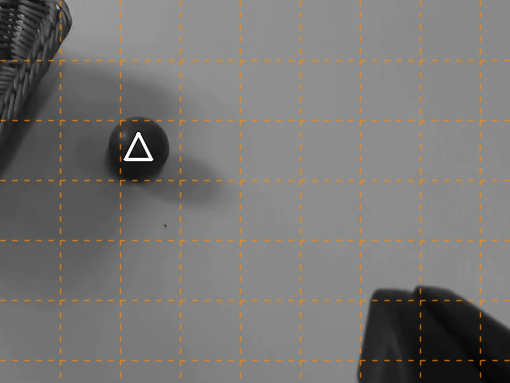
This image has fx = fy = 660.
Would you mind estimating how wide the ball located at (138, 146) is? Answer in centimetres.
4.5
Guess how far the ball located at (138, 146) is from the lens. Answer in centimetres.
47.2
